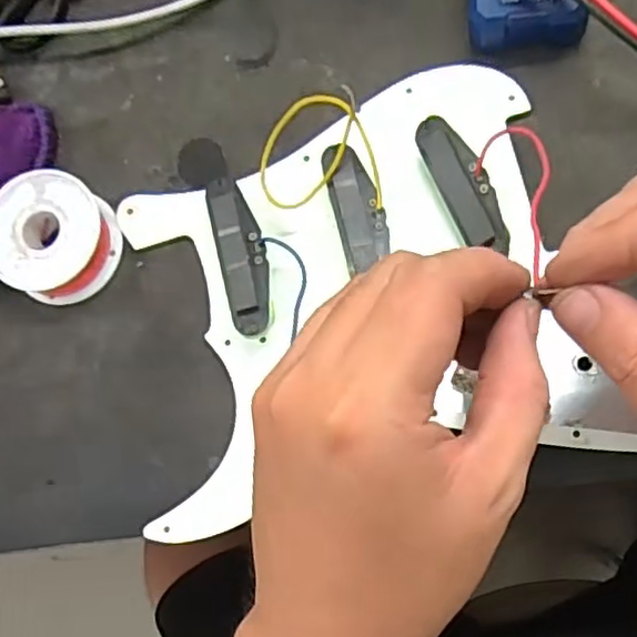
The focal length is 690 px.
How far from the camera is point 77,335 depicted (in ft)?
1.262

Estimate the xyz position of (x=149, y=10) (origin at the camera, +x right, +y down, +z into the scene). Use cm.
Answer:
(-8.6, -16.0, 43.8)

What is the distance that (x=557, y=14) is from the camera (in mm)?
348

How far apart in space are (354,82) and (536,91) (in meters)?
0.094

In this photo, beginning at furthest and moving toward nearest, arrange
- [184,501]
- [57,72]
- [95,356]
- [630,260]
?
1. [57,72]
2. [95,356]
3. [184,501]
4. [630,260]

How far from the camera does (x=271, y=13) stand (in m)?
0.416

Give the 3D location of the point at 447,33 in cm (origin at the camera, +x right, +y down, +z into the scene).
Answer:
(7.2, -14.3, 39.0)

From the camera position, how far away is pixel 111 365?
0.373m

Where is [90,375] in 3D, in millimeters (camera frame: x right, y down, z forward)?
(-113, 34, 375)

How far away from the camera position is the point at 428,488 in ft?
0.611

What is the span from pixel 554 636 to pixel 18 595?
1.016m

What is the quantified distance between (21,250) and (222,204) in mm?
105

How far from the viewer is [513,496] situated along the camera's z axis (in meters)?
0.203

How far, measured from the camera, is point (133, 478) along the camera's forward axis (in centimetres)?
35.4

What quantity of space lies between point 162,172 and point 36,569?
40.17 inches

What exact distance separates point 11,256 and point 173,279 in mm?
78

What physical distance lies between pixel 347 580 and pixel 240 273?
0.188 m

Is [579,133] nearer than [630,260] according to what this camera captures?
No

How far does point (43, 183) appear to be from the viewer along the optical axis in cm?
39.1

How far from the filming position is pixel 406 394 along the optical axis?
0.598 ft

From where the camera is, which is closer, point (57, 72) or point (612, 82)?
point (612, 82)

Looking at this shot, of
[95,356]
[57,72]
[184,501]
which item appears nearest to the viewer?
[184,501]
